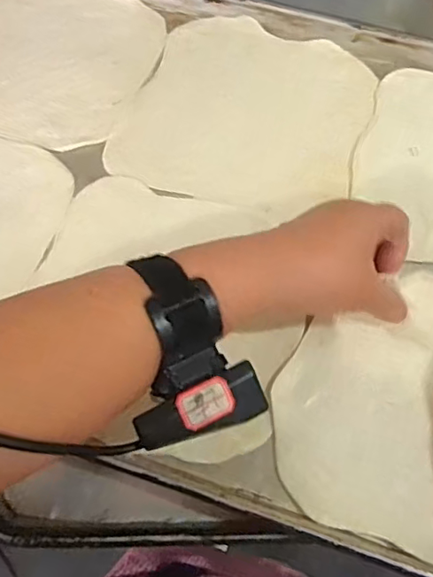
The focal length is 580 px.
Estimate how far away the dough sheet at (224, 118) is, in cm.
48.7
